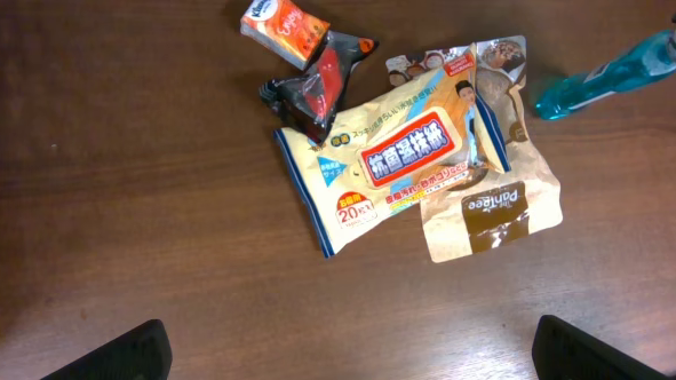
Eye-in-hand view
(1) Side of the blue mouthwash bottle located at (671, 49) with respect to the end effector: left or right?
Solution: Right, judging by the image.
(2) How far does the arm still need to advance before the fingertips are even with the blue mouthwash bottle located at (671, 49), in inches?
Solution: Around 9.9 inches to go.
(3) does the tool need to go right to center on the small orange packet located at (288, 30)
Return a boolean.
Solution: False
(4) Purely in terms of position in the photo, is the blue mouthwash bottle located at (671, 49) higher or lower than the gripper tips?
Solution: The blue mouthwash bottle located at (671, 49) is higher in the photo.
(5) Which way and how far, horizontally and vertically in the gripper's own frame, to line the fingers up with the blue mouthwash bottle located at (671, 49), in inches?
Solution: Move 10.1 inches right and 2.2 inches up.
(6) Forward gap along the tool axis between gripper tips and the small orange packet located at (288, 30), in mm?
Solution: 326 millimetres from the fingertips.
